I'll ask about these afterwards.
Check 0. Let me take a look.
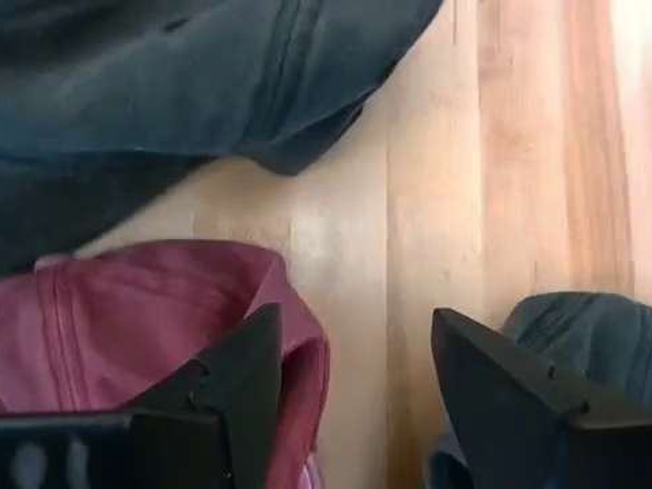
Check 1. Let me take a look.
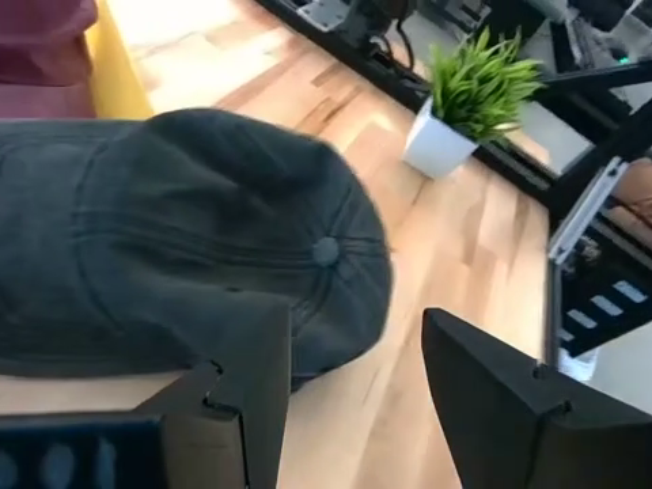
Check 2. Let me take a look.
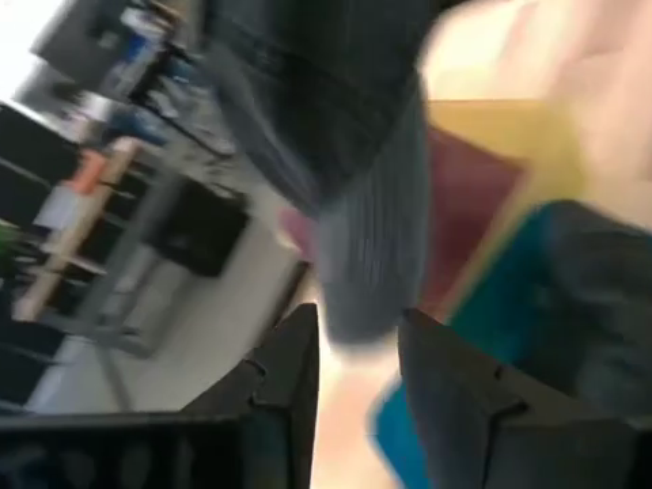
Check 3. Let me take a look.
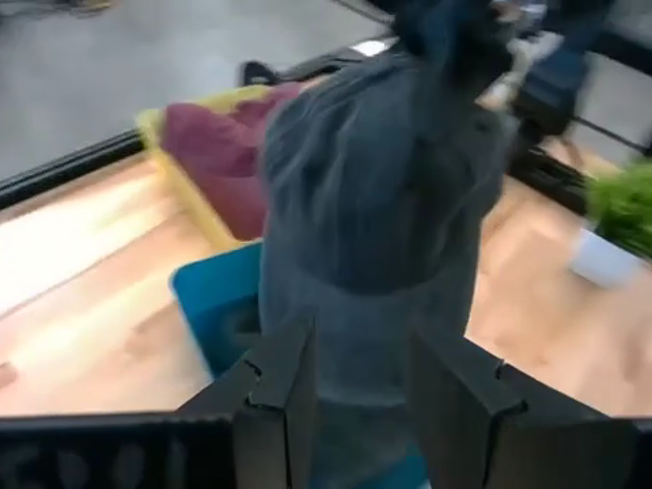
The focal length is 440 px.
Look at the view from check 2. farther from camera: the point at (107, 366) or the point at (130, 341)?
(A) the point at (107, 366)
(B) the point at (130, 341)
A

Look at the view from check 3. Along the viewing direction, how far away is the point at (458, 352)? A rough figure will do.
3 inches

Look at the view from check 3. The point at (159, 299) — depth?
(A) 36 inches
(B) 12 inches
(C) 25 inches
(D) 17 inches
D

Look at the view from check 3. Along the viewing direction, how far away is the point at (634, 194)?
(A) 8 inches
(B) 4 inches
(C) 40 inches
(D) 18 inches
D

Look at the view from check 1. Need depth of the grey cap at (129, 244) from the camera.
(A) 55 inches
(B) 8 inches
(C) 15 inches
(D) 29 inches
B

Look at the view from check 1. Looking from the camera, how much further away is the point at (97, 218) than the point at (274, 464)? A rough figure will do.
5 inches

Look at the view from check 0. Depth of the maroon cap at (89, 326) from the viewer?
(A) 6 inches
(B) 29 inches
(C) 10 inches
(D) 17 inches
A

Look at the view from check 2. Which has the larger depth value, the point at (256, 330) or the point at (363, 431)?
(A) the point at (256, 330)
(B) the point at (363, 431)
A

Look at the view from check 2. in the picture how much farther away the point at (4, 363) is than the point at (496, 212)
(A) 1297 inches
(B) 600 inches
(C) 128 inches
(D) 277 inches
C

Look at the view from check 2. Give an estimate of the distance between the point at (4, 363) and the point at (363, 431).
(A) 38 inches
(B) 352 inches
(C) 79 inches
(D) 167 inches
D

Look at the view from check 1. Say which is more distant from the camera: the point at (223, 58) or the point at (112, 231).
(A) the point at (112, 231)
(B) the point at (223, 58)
B

